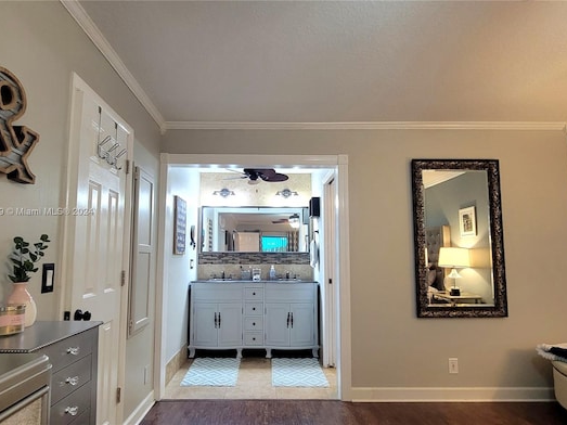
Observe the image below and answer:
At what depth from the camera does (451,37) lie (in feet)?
6.52

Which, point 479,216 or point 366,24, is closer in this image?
point 366,24

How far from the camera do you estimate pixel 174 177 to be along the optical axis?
12.6 feet

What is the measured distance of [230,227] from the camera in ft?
17.0

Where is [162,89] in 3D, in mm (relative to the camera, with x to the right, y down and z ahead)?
(-862, -879, 2698)

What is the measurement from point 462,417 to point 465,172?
1995 mm

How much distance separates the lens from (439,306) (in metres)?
3.13

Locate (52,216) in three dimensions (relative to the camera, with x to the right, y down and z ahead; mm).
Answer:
(-1003, 16, 1671)

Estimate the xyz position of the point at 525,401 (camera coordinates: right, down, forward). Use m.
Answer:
(2.02, 1.58, 3.01)

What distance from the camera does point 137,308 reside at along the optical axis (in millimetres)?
2687

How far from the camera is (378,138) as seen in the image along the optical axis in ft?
10.9

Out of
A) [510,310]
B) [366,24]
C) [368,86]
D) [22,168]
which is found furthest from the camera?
[510,310]

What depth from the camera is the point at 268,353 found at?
445 centimetres

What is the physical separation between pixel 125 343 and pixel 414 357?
2266 millimetres

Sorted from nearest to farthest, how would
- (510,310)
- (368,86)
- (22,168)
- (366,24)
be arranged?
(22,168)
(366,24)
(368,86)
(510,310)

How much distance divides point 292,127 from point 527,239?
7.57 ft

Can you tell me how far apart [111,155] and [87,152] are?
30 cm

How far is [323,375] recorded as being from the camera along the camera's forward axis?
3.77 meters

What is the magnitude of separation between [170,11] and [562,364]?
349 cm

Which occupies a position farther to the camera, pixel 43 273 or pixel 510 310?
pixel 510 310

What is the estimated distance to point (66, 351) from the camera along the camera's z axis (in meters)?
1.23

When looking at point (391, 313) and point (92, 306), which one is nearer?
point (92, 306)

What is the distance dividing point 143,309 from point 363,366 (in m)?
1.84
